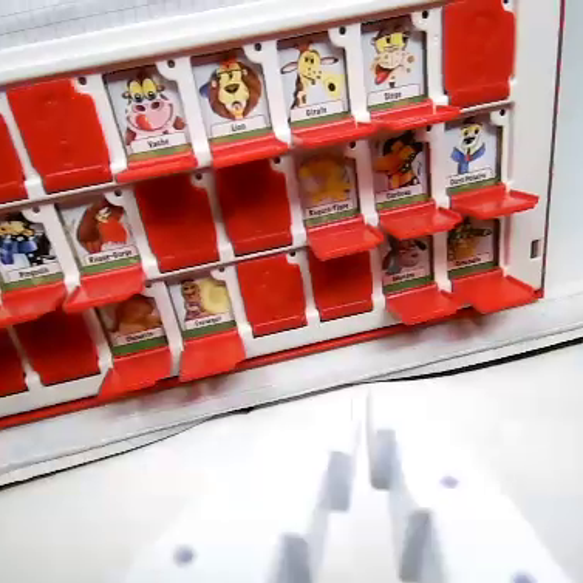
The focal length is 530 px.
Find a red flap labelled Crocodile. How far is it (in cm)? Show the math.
Position in the image: (57, 119)
Opposite edges: (26, 145), (99, 122)
Size in the image = √((99 − 26)² + (145 − 122)²) = 77 px
Real size ≈ 2.8 cm
Depth = focal length × real size / size in the image = 530 × 2.8 / 77 = 19.3 cm
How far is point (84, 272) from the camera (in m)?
0.225
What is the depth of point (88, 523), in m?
0.251
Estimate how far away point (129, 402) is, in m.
0.252
